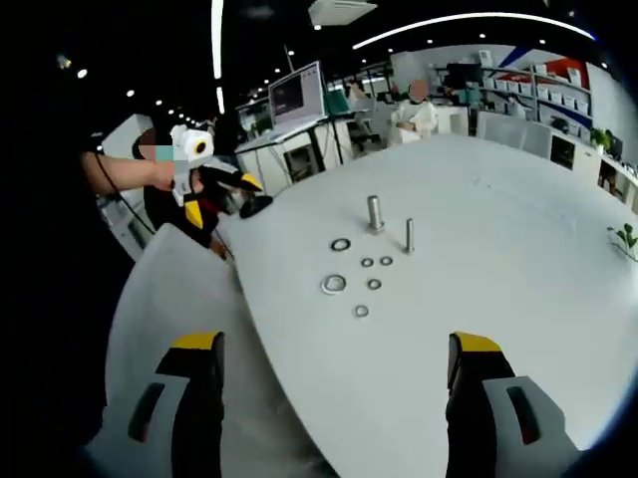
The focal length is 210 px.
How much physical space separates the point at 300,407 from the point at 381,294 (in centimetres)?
17.2

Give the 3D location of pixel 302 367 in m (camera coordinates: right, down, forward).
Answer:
(-0.027, 0.139, 0.208)

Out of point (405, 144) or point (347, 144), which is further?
point (347, 144)

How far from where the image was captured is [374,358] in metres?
0.200

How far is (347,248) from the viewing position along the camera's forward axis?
0.355m

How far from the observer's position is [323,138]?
2058 millimetres

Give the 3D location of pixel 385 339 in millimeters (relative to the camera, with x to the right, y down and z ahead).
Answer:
(66, 106, 214)

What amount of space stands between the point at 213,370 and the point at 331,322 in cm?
19.2

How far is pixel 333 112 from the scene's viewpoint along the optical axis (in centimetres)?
165.0

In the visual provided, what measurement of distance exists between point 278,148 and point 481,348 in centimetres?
216.4

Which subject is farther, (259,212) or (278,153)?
(278,153)

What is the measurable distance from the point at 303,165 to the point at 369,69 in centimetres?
251.9

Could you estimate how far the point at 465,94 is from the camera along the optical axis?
234.3 centimetres

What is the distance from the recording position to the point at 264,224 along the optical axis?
0.502 meters

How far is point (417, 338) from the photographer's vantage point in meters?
0.203

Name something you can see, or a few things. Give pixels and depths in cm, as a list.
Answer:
- bolts (376, 211): 34.1 cm

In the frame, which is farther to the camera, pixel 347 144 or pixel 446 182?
pixel 347 144

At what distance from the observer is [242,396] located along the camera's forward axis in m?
0.187
